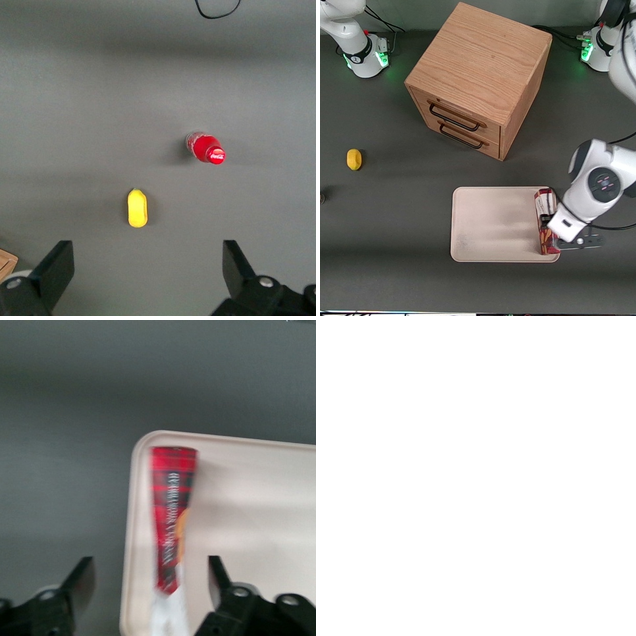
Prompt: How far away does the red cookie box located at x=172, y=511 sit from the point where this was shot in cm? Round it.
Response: Maybe 20 centimetres.

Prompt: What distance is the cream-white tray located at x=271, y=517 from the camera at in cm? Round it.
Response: Roughly 32 centimetres from the viewpoint.

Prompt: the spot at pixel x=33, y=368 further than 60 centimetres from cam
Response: no

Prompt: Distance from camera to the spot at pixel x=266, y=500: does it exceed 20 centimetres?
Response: yes

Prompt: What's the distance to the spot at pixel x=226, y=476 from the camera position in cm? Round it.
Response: Maybe 31 centimetres.

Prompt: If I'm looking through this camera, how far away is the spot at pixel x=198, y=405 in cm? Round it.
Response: It's about 31 centimetres away.

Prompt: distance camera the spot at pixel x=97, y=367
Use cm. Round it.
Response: It's 31 centimetres away.

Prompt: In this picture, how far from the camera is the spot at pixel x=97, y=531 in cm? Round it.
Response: 31 centimetres, roughly.

